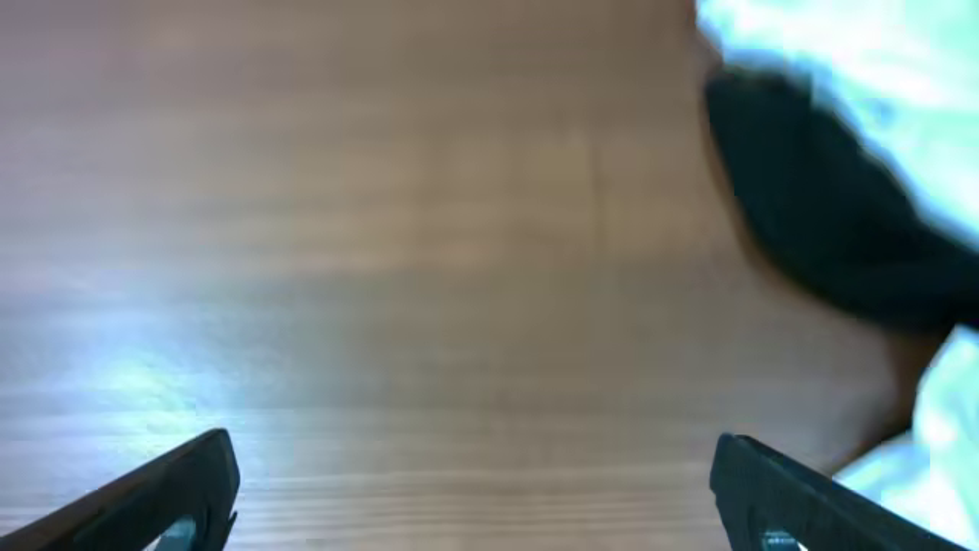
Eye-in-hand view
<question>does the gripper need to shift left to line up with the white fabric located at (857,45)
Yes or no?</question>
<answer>No.</answer>
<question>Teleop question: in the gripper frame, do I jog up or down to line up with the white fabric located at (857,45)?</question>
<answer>up</answer>
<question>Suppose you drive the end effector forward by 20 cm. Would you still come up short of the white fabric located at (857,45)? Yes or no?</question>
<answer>Yes.</answer>
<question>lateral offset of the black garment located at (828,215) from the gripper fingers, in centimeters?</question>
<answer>20.9 right</answer>
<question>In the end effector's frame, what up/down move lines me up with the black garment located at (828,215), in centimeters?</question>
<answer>2.1 down</answer>
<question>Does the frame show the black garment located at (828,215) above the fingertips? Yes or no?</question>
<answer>Yes.</answer>
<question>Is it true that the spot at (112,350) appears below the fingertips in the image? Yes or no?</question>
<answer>No.</answer>
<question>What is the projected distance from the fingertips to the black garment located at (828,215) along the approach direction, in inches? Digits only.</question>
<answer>8.6</answer>
